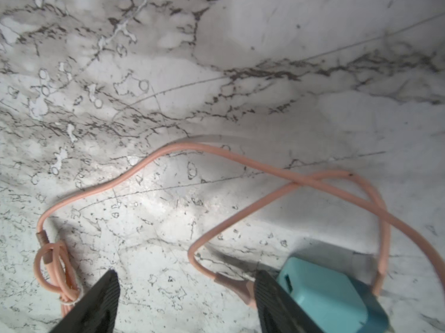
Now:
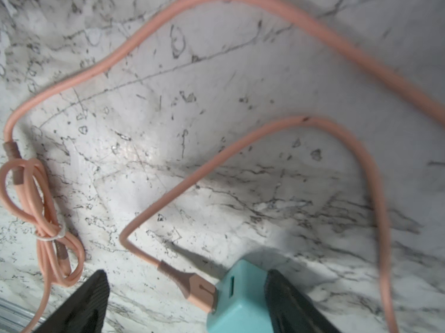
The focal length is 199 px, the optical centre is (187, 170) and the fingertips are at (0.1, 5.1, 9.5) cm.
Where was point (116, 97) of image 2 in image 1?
[144, 197]
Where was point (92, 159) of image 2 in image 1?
[119, 235]
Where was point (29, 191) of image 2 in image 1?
[56, 266]
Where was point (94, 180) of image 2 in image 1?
[119, 249]
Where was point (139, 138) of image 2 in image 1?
[159, 223]
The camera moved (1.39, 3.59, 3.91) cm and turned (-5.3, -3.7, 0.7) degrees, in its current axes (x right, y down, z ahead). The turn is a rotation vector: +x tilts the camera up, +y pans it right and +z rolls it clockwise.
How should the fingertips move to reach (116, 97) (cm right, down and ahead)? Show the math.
Match in image 1: (144, 197)
Lens distortion: small, but non-square pixels can throw off triangulation
Depth ≈ 9.3 cm
Right of the camera ≈ -3.3 cm
Down from the camera ≈ -3.2 cm
From the fingertips = (right, down, depth) − fingertips = (-3.3, -3.2, 9.3) − (0.1, 5.1, 9.5) = (-3.4, -8.3, -0.2) cm
Would the fingertips close on that exact spot? no
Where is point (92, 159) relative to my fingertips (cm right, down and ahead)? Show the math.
Match in image 1: (119, 235)
Lens distortion: small, but non-square pixels can throw off triangulation
Depth ≈ 11.0 cm
Right of the camera = (x − centre x) × depth ÷ focal length = (92 − 187) × 11.0 ÷ 199 = -5.3 cm
Down from the camera = (y − centre y) × depth ÷ focal length = (159 − 170) × 11.0 ÷ 199 = -0.6 cm
From the fingertips = (right, down, depth) − fingertips = (-5.3, -0.6, 11.0) − (0.1, 5.1, 9.5) = (-5.4, -5.7, 1.5) cm
Would the fingertips close on that exact spot? no
